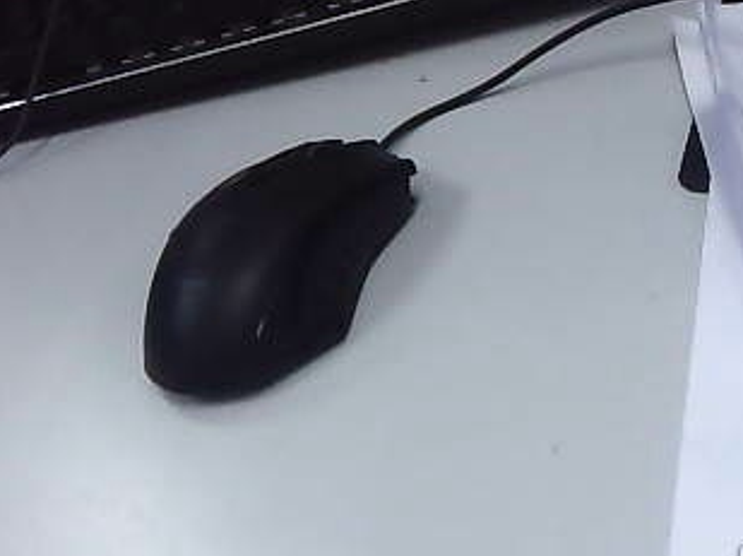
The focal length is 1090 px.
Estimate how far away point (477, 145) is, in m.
0.42
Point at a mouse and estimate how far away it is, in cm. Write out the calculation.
Location: (263, 265)
Opposite edges: (184, 218), (353, 310)
Apparent size = √((353 - 184)² + (310 - 218)²) = 192 px
Real size ≈ 6.3 cm
Distance = focal length · real size / apparent size = 1090 · 6.3 / 192 = 35.8 cm
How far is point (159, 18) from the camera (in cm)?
48.9
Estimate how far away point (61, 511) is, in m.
0.31
